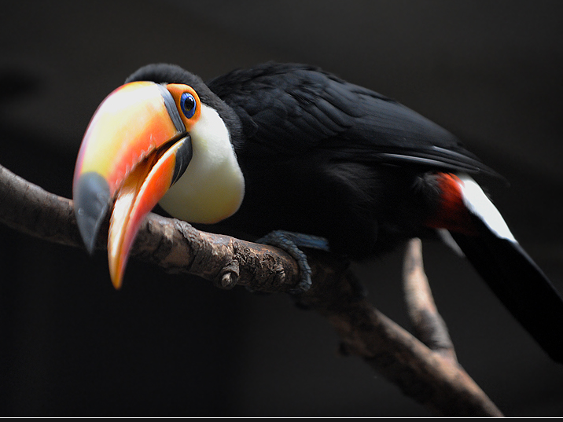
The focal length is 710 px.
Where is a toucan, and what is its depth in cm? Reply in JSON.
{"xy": [297, 176], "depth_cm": 55.6}
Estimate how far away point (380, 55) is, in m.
0.678
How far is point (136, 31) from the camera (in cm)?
60.1
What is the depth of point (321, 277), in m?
0.589
